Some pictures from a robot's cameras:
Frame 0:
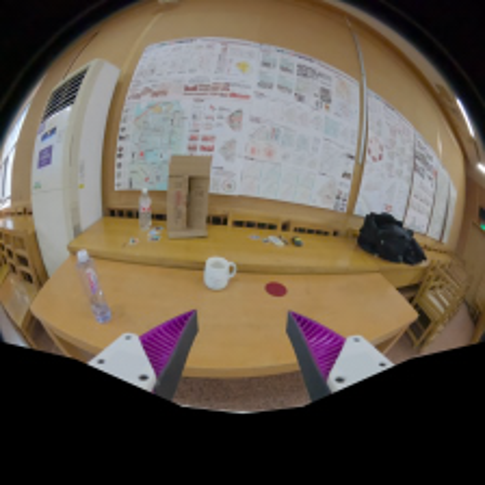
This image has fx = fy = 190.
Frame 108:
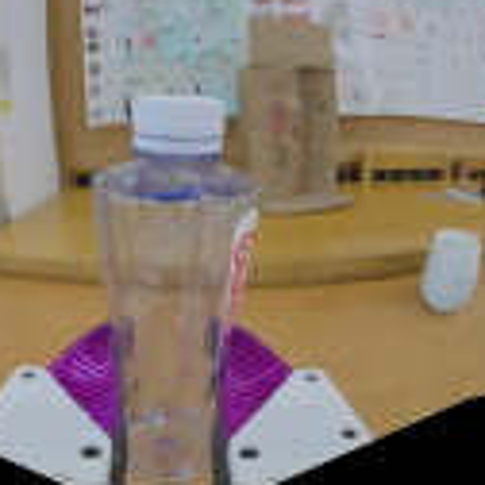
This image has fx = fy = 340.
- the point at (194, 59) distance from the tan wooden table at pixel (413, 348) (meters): 0.84
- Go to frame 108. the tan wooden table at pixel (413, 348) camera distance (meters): 0.36
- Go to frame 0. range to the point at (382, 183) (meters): 1.23
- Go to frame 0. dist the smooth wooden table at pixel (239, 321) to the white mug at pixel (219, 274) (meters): 0.18
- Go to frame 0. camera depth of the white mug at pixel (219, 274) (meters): 0.65
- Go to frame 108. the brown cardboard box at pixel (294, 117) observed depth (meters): 0.68
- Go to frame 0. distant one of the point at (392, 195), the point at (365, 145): point at (392, 195)
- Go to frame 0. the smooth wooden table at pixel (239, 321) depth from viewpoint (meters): 0.56
